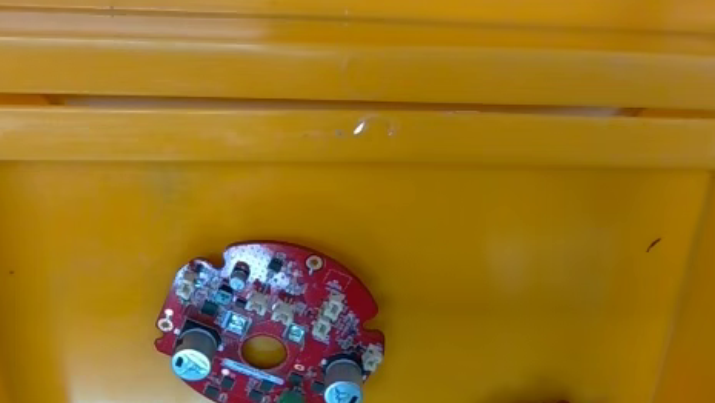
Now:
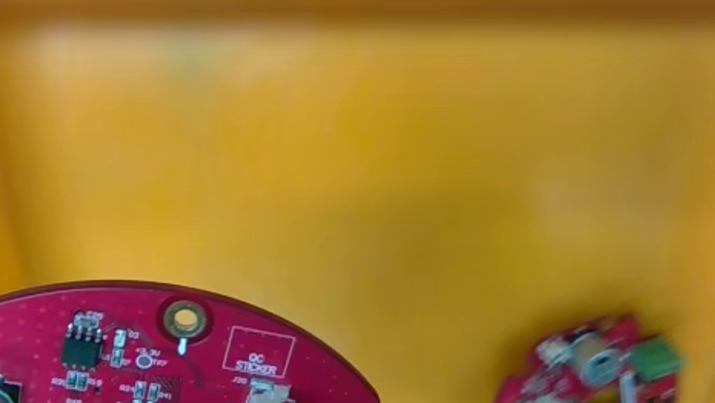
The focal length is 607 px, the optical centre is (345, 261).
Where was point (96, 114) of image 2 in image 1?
[80, 225]
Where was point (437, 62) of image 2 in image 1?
[395, 188]
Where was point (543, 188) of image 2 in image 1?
[488, 295]
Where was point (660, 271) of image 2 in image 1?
[590, 365]
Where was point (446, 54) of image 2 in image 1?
[403, 181]
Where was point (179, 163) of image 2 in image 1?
[156, 269]
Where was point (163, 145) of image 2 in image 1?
[143, 253]
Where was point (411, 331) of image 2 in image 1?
out of view
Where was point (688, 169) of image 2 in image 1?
[614, 281]
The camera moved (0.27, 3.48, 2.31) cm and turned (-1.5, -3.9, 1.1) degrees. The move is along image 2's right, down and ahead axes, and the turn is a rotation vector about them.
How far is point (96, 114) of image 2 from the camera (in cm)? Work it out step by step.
In image 1: (80, 225)
Lens distortion: small
Corrected for the turn = (80, 225) rotated by (1.5, 3.9, -1.1) degrees = (127, 215)
Shift in y = 215 - 114 = 101 px
Pixels from centre = 215 - 261 = -46 px
Depth = (focal length * move down - pixels from centre * move ahead) / shift = (607 * 3.48 - (-46) * 2.31) / 101 = (2112.36 - (-106.26)) / 101 = 2218.62 / 101 = 22.0 cm
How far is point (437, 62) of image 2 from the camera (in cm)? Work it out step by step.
In image 1: (395, 188)
Lens distortion: small
Corrected for the turn = (395, 188) rotated by (1.5, 3.9, -1.1) degrees = (436, 170)
Shift in y = 170 - 62 = 108 px
Pixels from centre = 170 - 261 = -91 px
Depth = (focal length * move down - pixels from centre * move ahead) / shift = (607 * 3.48 - (-91) * 2.31) / 108 = (2112.36 - (-210.21)) / 108 = 2322.57 / 108 = 21.5 cm
